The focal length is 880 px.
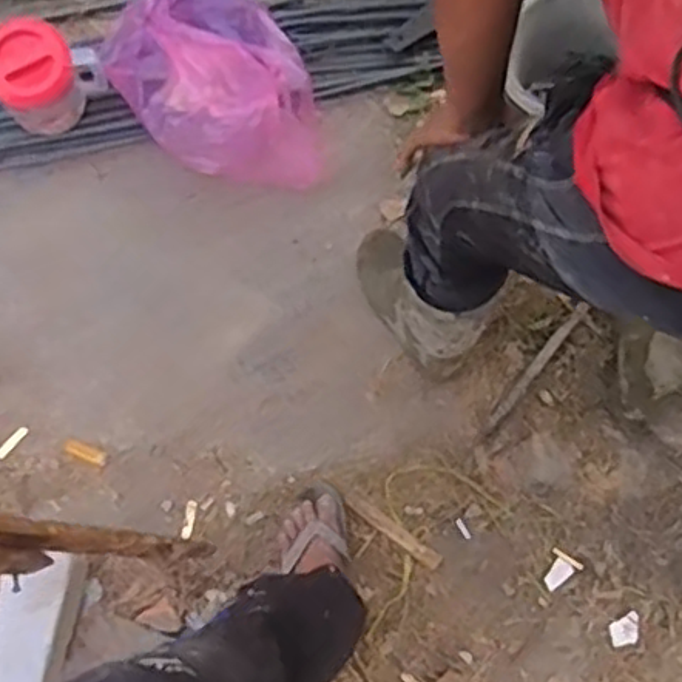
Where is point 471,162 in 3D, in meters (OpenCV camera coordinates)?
(0.128, -0.171, 0.886)

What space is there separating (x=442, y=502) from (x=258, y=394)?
0.34 meters

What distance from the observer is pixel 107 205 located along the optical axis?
4.933ft

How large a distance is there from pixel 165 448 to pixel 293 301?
12.56 inches

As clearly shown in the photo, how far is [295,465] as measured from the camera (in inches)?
54.19

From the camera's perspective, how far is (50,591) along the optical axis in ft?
3.96

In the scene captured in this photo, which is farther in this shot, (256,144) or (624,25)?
(256,144)

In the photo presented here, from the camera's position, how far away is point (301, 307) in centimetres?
146.9

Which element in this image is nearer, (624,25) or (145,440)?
(624,25)

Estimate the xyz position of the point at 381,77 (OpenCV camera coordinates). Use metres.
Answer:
(0.072, -0.452, 1.594)

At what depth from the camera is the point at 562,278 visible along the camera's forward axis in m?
0.76

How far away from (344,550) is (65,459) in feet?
1.50

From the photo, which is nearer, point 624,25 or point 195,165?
point 624,25

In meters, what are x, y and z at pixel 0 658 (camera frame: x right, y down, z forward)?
(-0.475, 0.445, 1.192)

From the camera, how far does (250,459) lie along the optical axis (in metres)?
1.39

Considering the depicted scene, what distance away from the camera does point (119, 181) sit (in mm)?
1512

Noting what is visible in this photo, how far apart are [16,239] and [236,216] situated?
1.195 ft

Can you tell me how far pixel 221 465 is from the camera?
138.1cm

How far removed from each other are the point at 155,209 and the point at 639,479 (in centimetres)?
91.6

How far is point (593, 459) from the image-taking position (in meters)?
1.42

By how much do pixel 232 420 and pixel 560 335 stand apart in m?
0.56
